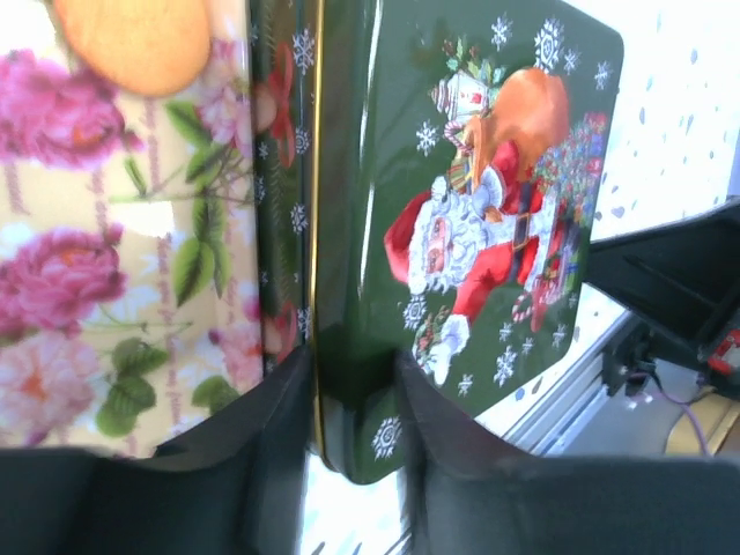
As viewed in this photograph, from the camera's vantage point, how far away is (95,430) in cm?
15.5

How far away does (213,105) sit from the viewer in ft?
0.494

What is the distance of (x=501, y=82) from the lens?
0.482ft

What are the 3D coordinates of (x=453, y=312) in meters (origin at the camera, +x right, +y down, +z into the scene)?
(0.027, 0.011, 0.162)

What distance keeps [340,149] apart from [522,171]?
8.2 centimetres

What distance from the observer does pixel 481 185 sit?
15.4cm

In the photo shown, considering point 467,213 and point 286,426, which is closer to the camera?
point 286,426

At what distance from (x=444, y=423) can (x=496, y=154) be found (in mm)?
104

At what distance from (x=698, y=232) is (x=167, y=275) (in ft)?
0.769

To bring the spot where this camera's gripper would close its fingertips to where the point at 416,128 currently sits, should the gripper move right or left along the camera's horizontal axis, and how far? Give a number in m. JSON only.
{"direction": "right", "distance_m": 0.019}

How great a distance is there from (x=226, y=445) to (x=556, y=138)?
0.553 feet

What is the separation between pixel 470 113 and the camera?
0.459ft

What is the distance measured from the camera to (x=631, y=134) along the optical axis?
374 mm

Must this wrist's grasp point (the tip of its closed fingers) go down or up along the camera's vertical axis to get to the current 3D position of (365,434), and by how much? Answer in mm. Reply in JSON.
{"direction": "down", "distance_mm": 24}

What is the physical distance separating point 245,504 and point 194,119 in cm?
13.0

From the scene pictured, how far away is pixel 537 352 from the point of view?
0.221 meters

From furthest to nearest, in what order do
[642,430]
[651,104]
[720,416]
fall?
[720,416] → [642,430] → [651,104]

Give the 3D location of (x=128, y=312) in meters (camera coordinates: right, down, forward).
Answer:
(-0.085, 0.011, 0.152)

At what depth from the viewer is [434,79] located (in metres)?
0.125

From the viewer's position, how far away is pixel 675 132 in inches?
17.20

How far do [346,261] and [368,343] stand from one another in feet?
0.086

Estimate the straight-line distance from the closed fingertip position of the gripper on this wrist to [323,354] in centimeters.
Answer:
1.4

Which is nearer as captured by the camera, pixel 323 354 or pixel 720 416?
pixel 323 354

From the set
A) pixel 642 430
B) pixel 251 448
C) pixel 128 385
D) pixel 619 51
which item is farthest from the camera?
pixel 642 430

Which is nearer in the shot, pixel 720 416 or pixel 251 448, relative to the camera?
pixel 251 448

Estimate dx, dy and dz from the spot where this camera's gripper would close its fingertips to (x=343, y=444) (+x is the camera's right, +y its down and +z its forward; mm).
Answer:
(-2, 28, -5)

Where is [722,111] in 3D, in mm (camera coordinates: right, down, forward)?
(395, -194, 511)
